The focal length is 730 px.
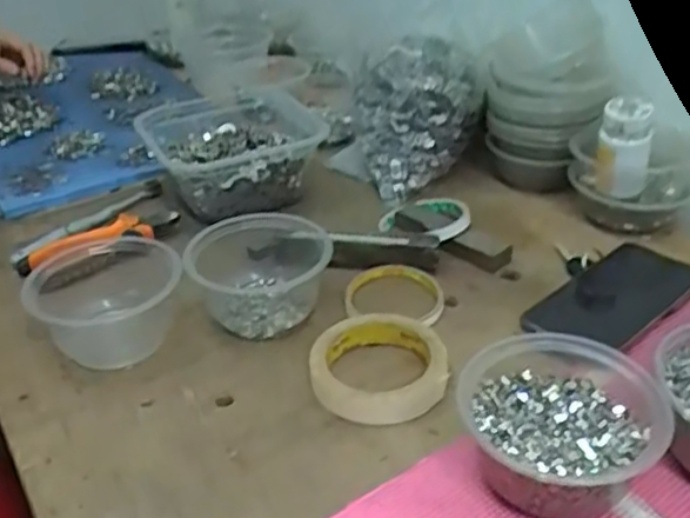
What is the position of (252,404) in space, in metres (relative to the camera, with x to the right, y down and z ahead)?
(-0.066, 0.103, 0.522)

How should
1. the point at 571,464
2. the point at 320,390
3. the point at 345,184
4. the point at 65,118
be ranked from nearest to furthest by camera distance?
the point at 571,464, the point at 320,390, the point at 345,184, the point at 65,118

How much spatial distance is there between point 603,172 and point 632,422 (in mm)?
313

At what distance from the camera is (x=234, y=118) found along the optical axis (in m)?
0.867

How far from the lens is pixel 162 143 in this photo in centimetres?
80.2

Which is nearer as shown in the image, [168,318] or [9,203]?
[168,318]

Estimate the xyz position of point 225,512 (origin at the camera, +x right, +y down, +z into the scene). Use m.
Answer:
(-0.073, 0.155, 0.449)

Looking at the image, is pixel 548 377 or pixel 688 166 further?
pixel 688 166

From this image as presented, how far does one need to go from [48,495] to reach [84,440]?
47mm

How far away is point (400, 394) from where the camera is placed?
19.82 inches

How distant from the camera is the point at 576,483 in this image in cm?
38.1

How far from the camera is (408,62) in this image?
782mm

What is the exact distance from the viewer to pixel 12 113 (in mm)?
1002

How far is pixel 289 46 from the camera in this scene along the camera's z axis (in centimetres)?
114.6

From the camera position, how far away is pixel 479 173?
2.599 feet

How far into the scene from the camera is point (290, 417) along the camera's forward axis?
0.510 metres

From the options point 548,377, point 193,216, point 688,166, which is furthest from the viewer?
point 193,216

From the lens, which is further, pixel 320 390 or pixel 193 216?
pixel 193 216

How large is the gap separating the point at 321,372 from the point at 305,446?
53 millimetres

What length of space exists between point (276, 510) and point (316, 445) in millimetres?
55

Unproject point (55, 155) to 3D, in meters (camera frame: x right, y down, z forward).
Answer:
(-0.343, -0.122, 0.870)

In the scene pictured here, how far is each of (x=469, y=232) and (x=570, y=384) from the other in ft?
0.780
